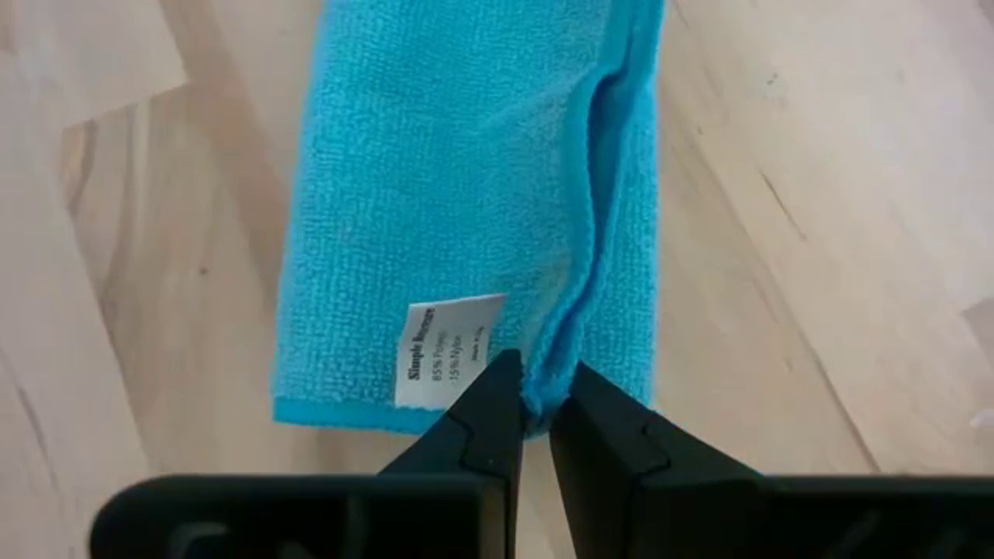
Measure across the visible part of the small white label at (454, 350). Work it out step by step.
Actual span: about 2.3 cm
Edge pixels: (397, 347), (486, 353)
Span in the image = sqrt((486 - 397)^2 + (353 - 347)^2) = 89 px
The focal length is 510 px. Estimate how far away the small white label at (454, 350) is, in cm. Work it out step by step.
Distance = focal length * actual span / span in the image = 510 * 2.3 / 89 = 13.2 cm
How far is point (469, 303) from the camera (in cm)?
13.0
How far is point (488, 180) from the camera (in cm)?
13.9
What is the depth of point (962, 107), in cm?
15.7
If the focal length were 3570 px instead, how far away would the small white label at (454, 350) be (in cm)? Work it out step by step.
Distance = focal length * actual span / span in the image = 3570 * 2.3 / 89 = 92.3 cm
